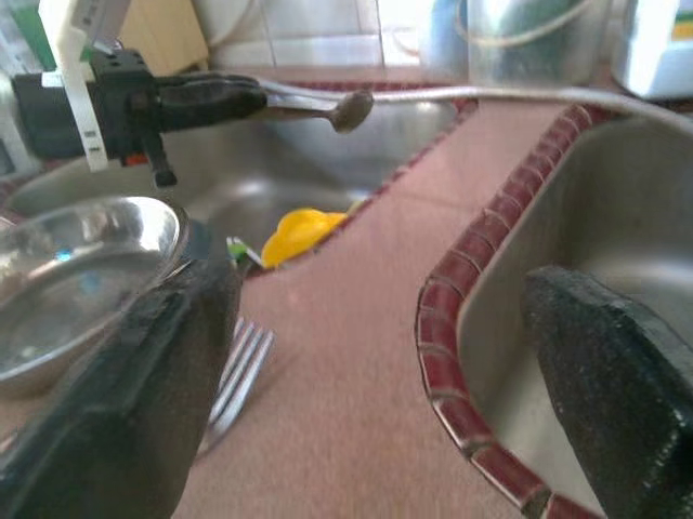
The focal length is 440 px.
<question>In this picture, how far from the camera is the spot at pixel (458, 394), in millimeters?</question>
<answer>151</answer>
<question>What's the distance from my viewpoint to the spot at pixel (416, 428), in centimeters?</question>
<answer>14.1</answer>
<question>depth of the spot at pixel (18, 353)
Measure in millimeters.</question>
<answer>213</answer>
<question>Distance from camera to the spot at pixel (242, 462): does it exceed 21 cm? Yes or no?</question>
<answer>no</answer>
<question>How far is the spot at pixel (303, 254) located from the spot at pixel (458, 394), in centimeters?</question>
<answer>11.5</answer>
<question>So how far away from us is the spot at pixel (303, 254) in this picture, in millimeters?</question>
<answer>235</answer>
